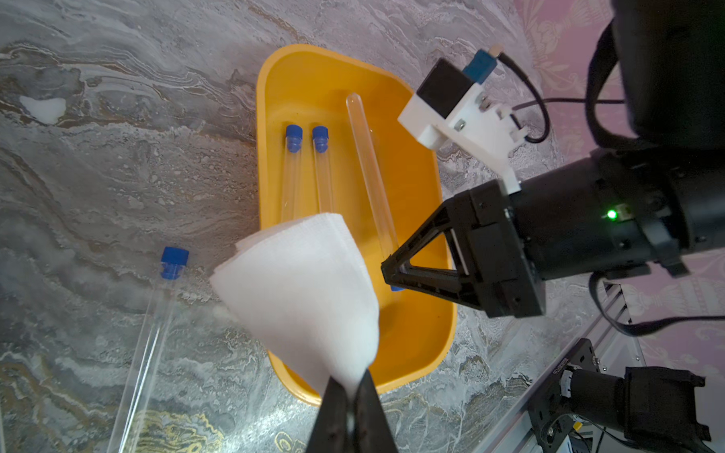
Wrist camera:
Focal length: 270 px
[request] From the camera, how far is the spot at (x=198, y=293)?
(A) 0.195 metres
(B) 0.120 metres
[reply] A
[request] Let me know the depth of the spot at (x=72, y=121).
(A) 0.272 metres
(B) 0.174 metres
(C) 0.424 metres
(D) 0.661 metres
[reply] B
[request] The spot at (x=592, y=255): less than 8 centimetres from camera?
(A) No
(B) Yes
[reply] A
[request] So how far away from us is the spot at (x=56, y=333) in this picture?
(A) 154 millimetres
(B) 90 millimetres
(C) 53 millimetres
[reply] A
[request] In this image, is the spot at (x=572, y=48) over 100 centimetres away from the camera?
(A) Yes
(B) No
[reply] B
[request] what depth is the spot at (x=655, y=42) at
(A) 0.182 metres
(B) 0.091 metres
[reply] B
